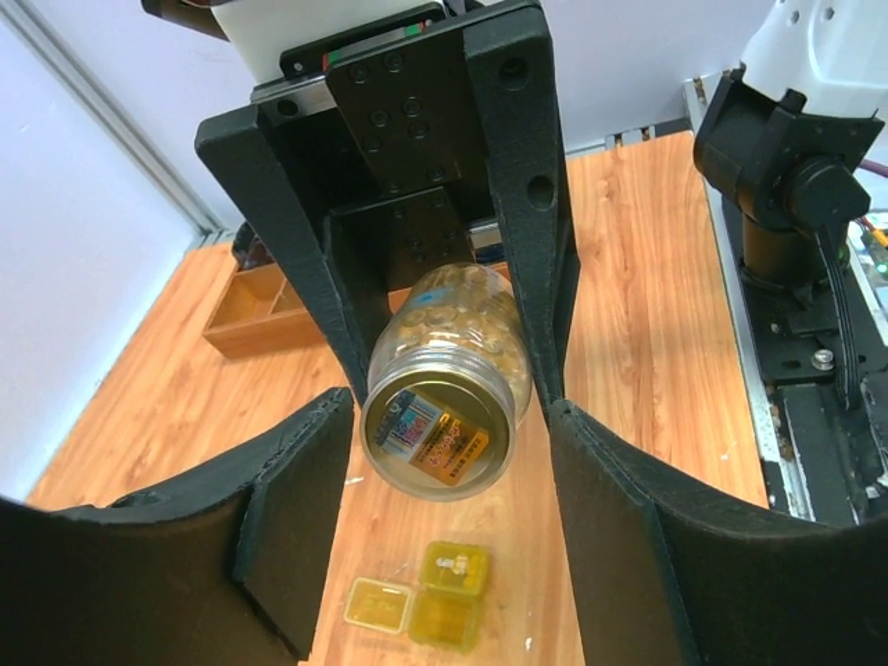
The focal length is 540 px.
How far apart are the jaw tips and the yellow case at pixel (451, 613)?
About 23.3 cm.
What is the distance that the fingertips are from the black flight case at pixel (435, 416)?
There isn't a black flight case in this view.
